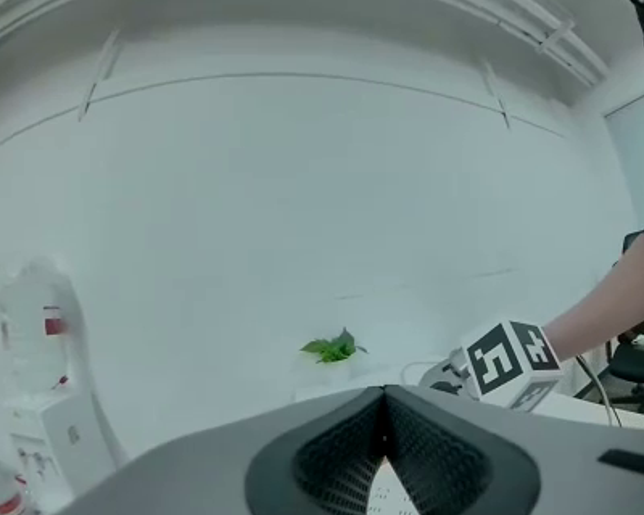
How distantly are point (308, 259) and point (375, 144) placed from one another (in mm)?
650

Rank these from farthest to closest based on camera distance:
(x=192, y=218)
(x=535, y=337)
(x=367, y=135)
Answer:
1. (x=367, y=135)
2. (x=192, y=218)
3. (x=535, y=337)

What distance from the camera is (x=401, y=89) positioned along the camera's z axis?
3.920ft

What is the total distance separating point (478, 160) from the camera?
1.178 m

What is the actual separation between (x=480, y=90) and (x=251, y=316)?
1994mm

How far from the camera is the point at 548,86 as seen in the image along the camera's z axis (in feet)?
5.037

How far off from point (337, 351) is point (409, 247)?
21.67 inches

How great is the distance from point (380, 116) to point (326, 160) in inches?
16.04

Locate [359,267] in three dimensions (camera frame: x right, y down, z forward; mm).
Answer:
(154, 43, 990)

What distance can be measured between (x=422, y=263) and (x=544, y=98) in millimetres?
2257

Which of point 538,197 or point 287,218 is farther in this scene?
point 538,197

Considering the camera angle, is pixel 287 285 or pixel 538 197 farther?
pixel 538 197

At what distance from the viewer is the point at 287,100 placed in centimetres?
109.3

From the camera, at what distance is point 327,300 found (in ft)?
3.129

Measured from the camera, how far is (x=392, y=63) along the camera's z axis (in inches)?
48.40

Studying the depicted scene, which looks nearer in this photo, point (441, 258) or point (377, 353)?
point (377, 353)

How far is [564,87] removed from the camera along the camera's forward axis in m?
1.530

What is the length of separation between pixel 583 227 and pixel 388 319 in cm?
186.7

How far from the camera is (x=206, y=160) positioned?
3.283ft

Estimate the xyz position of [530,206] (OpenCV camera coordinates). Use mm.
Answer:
(1300, -352, 1181)

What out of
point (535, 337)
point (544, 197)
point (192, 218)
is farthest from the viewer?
point (544, 197)

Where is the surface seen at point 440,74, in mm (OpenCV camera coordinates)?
(713, -1231, 1274)

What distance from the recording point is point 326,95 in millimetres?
1122
